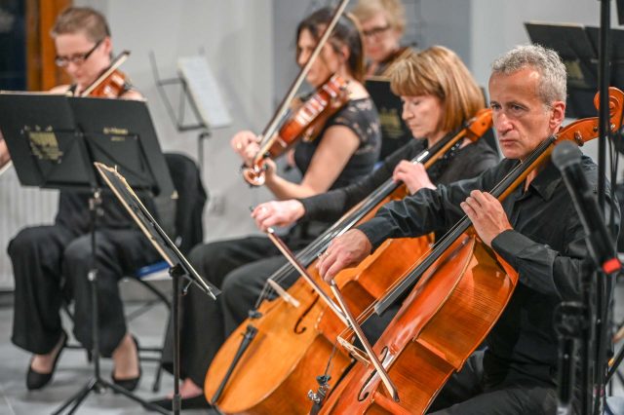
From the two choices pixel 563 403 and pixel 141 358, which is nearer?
pixel 563 403

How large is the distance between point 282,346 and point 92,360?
2.86 m

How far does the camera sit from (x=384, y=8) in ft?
28.9

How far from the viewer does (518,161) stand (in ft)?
13.1

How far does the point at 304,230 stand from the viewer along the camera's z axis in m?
6.22

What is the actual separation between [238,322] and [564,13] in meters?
2.58

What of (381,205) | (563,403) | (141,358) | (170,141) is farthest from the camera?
(170,141)

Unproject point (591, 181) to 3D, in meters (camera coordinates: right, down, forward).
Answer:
(0.55, -0.05, 3.61)

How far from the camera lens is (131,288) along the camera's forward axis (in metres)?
9.62

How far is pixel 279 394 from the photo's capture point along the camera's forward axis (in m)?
4.46

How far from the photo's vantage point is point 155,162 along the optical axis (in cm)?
586

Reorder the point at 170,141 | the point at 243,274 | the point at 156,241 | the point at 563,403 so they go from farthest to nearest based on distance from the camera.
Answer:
the point at 170,141 → the point at 243,274 → the point at 156,241 → the point at 563,403

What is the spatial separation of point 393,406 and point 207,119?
17.2 ft

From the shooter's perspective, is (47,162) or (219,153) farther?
(219,153)

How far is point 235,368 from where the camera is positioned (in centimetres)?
485

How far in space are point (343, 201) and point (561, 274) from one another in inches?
90.4

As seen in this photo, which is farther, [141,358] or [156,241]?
[141,358]

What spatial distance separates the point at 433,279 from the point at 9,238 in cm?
575

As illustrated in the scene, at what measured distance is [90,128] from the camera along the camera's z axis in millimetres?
5770

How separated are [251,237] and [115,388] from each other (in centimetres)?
82

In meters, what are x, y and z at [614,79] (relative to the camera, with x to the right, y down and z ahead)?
(0.82, -0.35, 4.98)

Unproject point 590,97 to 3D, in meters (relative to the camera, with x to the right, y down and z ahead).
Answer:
(0.84, -0.33, 5.52)

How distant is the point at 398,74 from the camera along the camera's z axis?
5219mm
